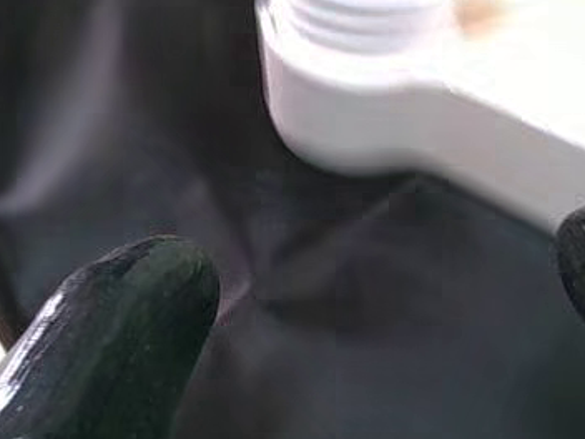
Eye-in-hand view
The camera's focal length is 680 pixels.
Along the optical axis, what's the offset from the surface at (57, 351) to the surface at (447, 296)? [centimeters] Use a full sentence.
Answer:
Behind the surface at (57, 351), at a greater camera distance, sits the surface at (447, 296), by 8.8 centimeters.
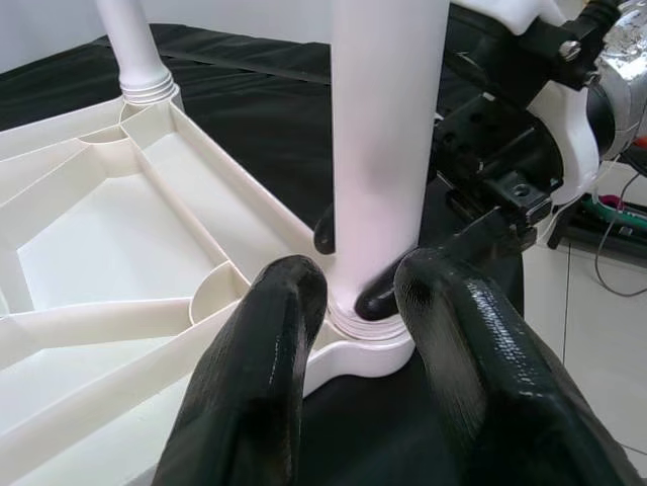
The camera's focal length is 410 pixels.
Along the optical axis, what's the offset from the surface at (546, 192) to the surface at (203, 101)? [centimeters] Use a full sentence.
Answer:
Behind the surface at (546, 192), at a greater camera distance, sits the surface at (203, 101), by 30.0 centimeters.
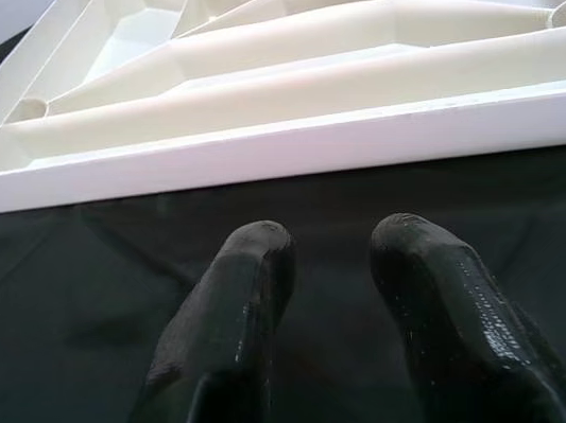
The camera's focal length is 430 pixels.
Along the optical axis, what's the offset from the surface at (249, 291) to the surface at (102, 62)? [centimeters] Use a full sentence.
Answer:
Behind the surface at (249, 291), at a greater camera distance, sits the surface at (102, 62), by 22.2 centimeters.
